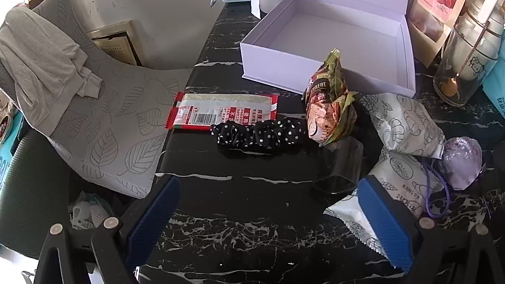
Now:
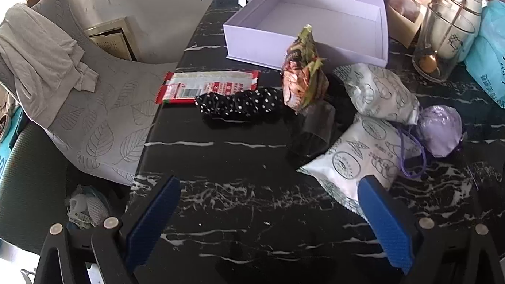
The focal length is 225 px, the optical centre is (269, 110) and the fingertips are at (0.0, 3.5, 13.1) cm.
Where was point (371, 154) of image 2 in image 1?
[398, 196]
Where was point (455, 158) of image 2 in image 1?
[472, 188]
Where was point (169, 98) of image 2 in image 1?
[181, 124]
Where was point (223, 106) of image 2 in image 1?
[242, 138]
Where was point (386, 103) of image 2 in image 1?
[415, 139]
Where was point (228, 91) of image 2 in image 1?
[247, 119]
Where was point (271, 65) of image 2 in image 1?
[291, 87]
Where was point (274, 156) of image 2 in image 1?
[297, 193]
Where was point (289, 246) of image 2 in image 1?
out of view
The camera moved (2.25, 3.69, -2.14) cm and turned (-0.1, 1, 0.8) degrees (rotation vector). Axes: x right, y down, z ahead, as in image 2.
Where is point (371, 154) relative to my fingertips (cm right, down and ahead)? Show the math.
Match in image 1: (398, 196)
Lens distortion: too large to triangulate
Depth ≈ 20.2 cm
Right of the camera ≈ 10.0 cm
Down from the camera ≈ 4.4 cm
Offset = (right, down, depth) - fingertips = (10.0, 4.4, 20.2) - (0.0, 3.5, 13.1) = (10.0, 0.9, 7.1) cm
Would closing now pinch that exact spot? no
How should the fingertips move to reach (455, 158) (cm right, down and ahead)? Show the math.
Match in image 1: (472, 188)
Lens distortion: too large to triangulate
Depth ≈ 21.0 cm
Right of the camera ≈ 23.9 cm
Down from the camera ≈ 6.2 cm
Offset = (right, down, depth) - fingertips = (23.9, 6.2, 21.0) - (0.0, 3.5, 13.1) = (23.9, 2.7, 7.9) cm
Would closing now pinch that exact spot? no
